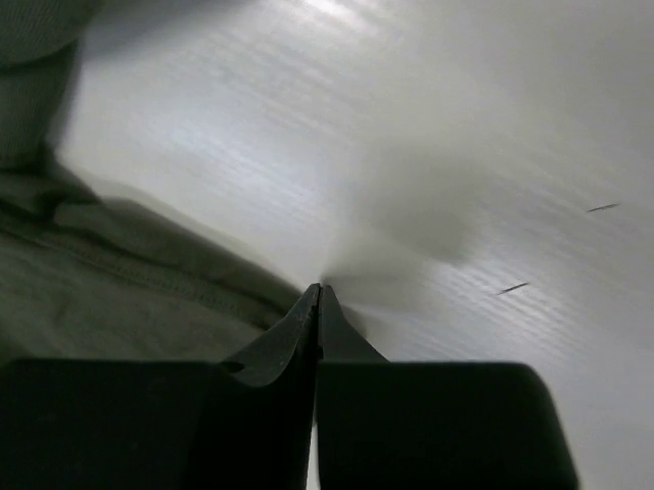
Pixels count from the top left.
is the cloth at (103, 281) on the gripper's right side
No.
